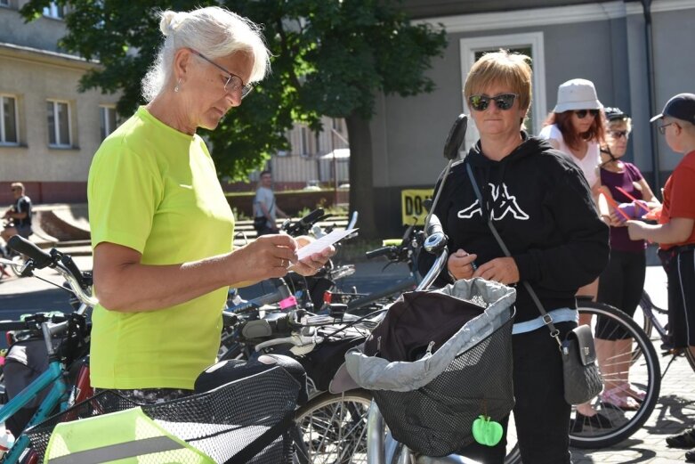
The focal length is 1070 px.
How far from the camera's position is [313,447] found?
3.90 metres

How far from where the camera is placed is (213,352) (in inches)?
114

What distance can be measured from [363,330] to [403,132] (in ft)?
63.9

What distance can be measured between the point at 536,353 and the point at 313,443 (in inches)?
37.1

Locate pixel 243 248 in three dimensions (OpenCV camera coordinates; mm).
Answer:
(-259, 42, 2664)

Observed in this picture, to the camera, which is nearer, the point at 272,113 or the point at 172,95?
the point at 172,95

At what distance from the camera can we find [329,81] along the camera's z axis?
19844mm

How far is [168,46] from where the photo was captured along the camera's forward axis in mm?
2859

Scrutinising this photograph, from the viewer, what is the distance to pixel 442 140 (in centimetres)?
2267

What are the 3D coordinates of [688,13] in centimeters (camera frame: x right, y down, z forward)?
(675, -431, 2123)

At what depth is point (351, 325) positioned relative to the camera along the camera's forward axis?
3.79m

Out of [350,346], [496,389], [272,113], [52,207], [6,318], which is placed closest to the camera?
[496,389]

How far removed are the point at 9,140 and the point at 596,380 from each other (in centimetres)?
3034

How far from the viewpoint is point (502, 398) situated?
2.52 metres

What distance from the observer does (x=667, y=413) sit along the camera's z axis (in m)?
6.62

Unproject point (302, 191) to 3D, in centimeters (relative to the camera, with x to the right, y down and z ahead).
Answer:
(-151, -133, 3572)

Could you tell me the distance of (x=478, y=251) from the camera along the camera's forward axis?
3531mm

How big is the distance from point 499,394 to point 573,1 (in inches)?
802

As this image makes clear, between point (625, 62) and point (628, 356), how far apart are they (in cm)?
1662

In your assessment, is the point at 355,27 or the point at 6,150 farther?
the point at 6,150

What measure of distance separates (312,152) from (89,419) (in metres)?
49.1

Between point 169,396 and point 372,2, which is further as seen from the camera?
point 372,2

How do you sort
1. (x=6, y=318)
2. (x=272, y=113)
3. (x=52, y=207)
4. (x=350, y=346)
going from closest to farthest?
(x=350, y=346), (x=6, y=318), (x=272, y=113), (x=52, y=207)
